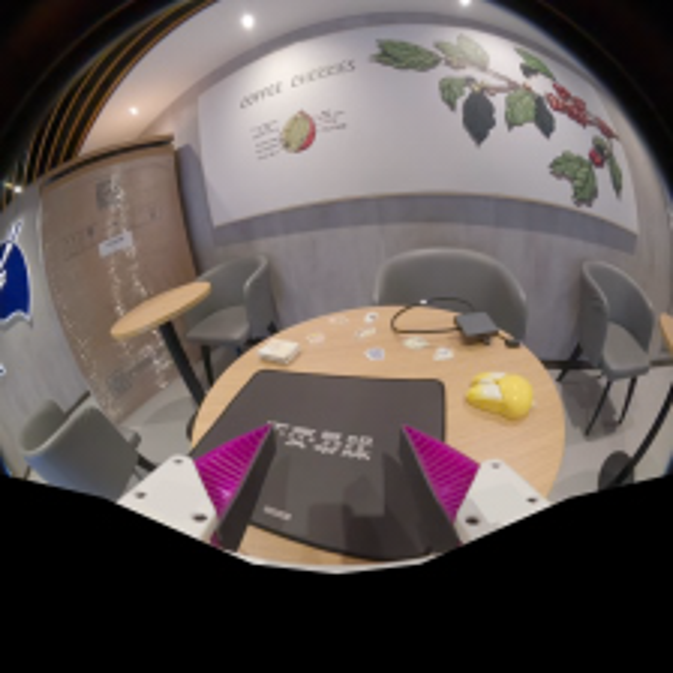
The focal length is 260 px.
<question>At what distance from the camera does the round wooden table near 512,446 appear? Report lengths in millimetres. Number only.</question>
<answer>231</answer>
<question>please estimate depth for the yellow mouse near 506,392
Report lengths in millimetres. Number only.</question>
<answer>267</answer>
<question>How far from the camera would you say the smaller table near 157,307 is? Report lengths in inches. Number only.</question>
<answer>37.3</answer>
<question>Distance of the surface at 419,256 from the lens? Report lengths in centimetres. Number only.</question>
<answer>111.6</answer>
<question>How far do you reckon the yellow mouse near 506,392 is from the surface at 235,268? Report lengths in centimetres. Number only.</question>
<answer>184.9</answer>
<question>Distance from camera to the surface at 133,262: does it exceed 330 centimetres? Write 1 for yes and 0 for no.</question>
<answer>0</answer>
